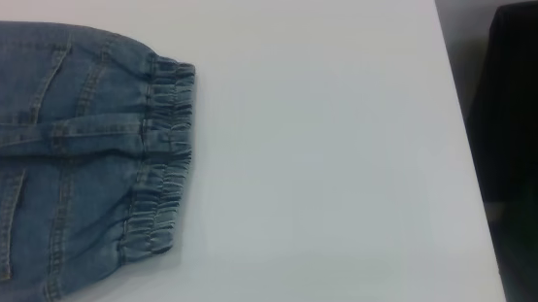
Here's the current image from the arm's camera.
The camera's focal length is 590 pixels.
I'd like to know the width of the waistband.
Maybe 3.9cm.

